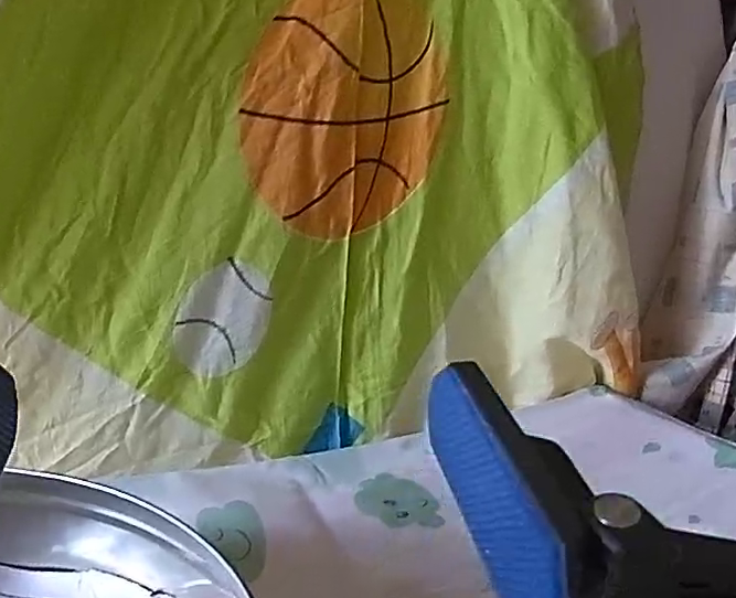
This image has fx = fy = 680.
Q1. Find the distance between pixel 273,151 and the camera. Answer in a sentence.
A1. The estimated depth of pixel 273,151 from the camera is 38.6 cm.

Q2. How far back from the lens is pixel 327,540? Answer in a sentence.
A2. Pixel 327,540 appears at a camera distance of 34.0 cm.

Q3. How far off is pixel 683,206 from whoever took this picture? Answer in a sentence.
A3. Pixel 683,206 lies at roughly 52.4 cm from the camera.

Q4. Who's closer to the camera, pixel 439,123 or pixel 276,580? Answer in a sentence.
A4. Between pixel 439,123 and pixel 276,580, the lens is nearest to pixel 276,580.

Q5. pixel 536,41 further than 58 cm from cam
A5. no

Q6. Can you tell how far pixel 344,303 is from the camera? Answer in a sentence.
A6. Seen from the camera, pixel 344,303 lies at a depth of 42.6 cm.

